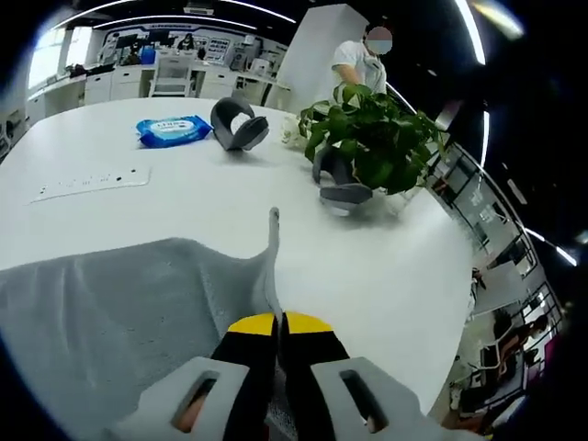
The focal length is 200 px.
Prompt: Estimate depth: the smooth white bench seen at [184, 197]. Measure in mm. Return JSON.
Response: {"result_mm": 270}

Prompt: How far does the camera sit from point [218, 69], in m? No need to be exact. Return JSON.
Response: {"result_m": 1.76}

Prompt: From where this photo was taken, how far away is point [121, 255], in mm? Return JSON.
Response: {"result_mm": 167}

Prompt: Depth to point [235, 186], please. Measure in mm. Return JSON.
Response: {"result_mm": 334}

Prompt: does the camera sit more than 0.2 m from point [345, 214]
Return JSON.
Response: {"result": true}

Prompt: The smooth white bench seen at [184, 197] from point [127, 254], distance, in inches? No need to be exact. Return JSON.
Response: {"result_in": 5}

